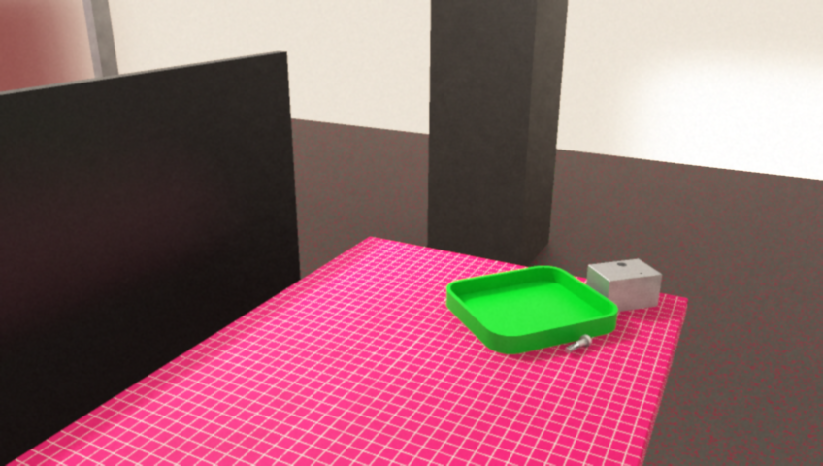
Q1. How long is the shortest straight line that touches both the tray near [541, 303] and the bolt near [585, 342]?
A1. 7 millimetres

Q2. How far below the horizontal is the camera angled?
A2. 21°

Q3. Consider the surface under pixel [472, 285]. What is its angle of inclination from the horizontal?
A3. 90°

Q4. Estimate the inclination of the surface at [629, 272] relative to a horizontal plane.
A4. 0°

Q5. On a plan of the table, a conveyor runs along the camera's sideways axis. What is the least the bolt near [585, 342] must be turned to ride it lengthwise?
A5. 39°

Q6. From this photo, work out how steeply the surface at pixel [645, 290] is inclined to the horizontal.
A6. 90°

